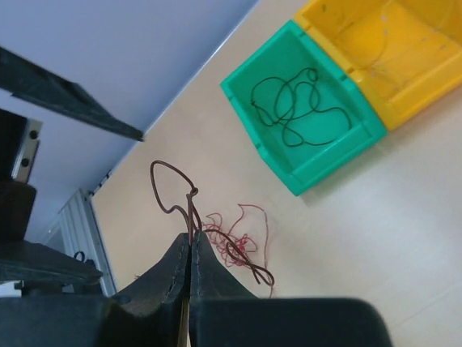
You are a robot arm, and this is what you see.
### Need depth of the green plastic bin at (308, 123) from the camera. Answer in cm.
42.1 cm

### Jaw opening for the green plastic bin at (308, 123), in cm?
11.8 cm

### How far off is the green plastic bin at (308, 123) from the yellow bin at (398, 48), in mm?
130 mm

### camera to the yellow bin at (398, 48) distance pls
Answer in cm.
37.3 cm

